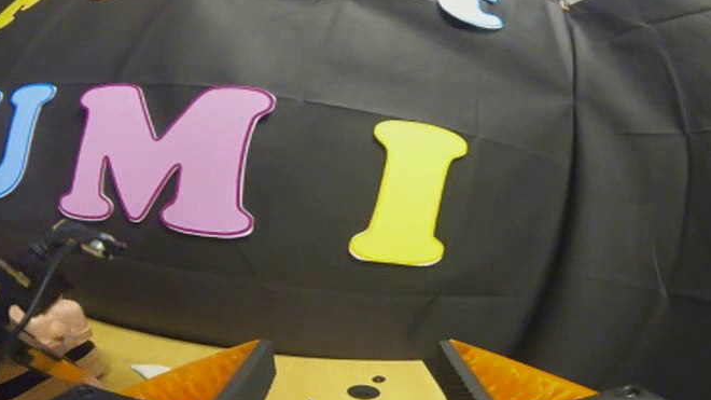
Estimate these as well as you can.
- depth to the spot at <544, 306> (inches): 24
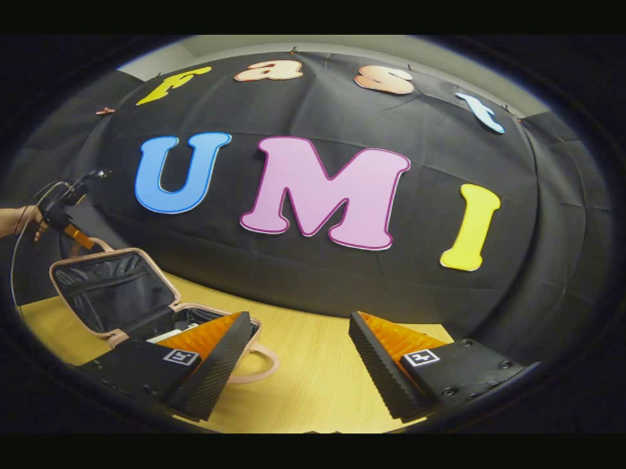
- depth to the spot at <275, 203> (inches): 18
